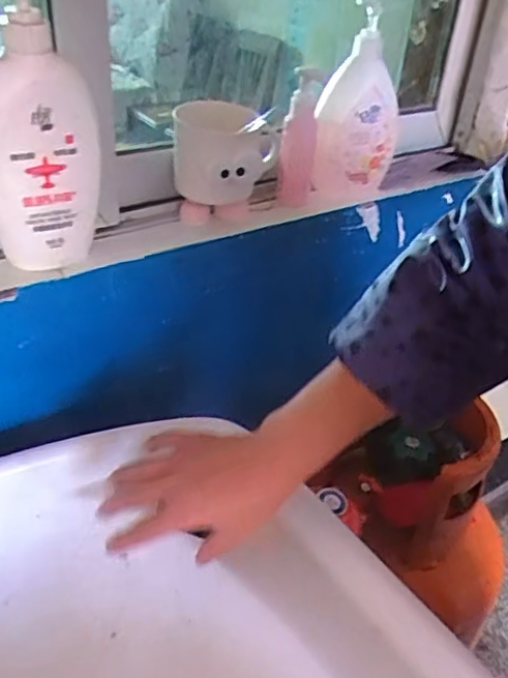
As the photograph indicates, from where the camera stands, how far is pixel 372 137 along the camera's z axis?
28.70 inches

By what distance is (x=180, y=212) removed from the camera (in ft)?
2.216

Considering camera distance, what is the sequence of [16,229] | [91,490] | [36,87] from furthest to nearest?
[91,490]
[16,229]
[36,87]

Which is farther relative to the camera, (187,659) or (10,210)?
(187,659)

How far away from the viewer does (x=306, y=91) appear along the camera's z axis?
2.251 feet

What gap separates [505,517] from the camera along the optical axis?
153.6 cm

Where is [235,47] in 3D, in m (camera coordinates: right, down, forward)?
(-0.078, -1.240, 2.715)

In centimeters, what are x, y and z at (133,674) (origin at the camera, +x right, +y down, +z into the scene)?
(-10.9, 30.6, 58.5)

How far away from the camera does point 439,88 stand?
34.87 inches

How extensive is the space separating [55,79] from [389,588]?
1.559ft

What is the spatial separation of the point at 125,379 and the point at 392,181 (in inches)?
16.34

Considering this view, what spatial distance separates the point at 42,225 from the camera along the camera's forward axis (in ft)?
1.812

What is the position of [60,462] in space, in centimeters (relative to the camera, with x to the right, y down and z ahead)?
(-17.7, 11.3, 58.9)

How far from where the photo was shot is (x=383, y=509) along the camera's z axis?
28.99 inches

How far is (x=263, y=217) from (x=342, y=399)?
0.333 meters

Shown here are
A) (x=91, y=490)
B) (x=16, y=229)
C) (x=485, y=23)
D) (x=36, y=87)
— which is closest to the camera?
(x=36, y=87)

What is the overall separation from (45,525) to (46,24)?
0.425 m

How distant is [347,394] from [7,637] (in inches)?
14.99

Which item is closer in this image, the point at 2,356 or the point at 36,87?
the point at 36,87

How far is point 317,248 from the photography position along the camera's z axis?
0.747 m

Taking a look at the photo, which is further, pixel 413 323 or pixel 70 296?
pixel 70 296

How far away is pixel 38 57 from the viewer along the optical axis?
482mm

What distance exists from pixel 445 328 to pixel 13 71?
0.362 meters
